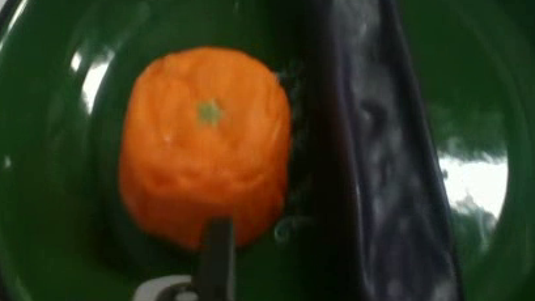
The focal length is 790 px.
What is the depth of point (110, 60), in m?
0.293
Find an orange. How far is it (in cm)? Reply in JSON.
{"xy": [206, 144], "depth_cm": 23.4}
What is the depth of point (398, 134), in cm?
24.6
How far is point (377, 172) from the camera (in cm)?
24.1
